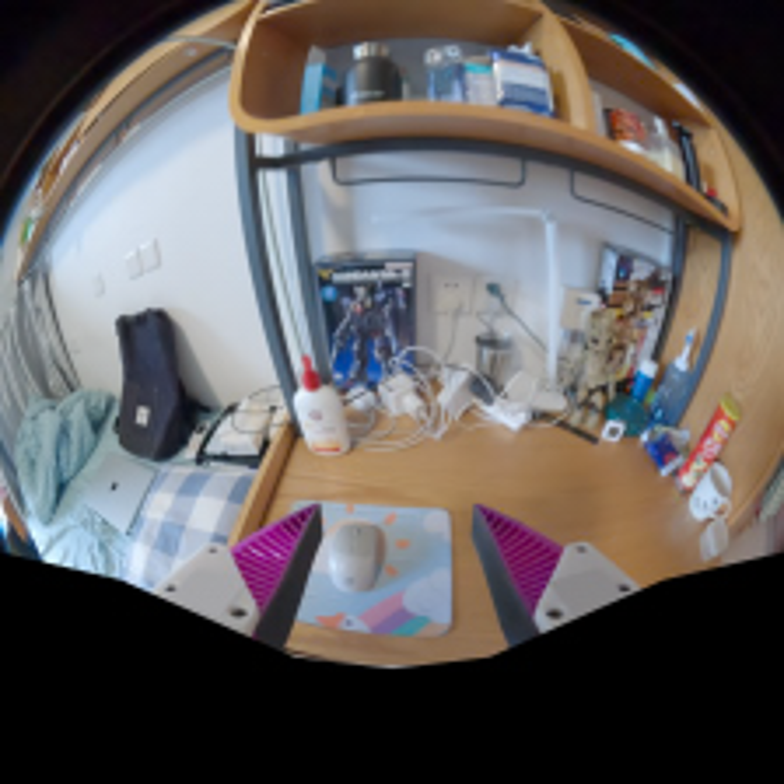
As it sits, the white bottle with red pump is 6.4 in tall.
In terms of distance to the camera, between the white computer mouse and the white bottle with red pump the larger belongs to the white bottle with red pump.
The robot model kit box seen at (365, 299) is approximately 7.2 in in width.
